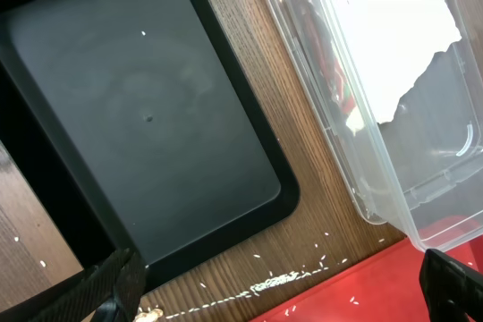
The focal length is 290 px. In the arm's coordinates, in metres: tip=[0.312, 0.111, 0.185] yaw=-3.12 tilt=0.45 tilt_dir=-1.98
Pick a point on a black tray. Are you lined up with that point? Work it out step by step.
Black tray: pixel (148, 134)
Going straight down, the gripper lands at: (240, 185)
Offset right in the image ~ -0.087 m
Offset up in the image ~ 0.049 m
Image right, in the arm's axes = (cos(yaw), sin(yaw)) = (cos(-3.12), sin(-3.12)) = (-1.000, -0.022)
Image up, in the arm's axes = (-sin(yaw), cos(yaw)) = (0.022, -1.000)
Move = offset right * image right + offset up * image up = -0.087 * (-1.000, -0.022) + 0.049 * (0.022, -1.000) = (0.088, -0.047) m
New position = tip + move = (0.312, 0.111) + (0.088, -0.047) = (0.400, 0.064) m
Length of the move = sqrt(0.088**2 + (-0.047)**2) = 0.100 m
Lined up (within 0.02 m)? 0.100 >= 0.02, so no
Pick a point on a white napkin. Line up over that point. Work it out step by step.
White napkin: pixel (389, 45)
Going straight down, the gripper lands at: (240, 185)
Offset right in the image ~ 0.141 m
Offset up in the image ~ 0.141 m
Image right, in the arm's axes = (cos(yaw), sin(yaw)) = (cos(-3.12), sin(-3.12)) = (-1.000, -0.022)
Image up, in the arm's axes = (-sin(yaw), cos(yaw)) = (0.022, -1.000)
Move = offset right * image right + offset up * image up = 0.141 * (-1.000, -0.022) + 0.141 * (0.022, -1.000) = (-0.138, -0.144) m
New position = tip + move = (0.312, 0.111) + (-0.138, -0.144) = (0.174, -0.033) m
Length of the move = sqrt((-0.138)**2 + (-0.144)**2) = 0.199 m
Lined up before the move (within 0.02 m)? 0.199 >= 0.02, so no
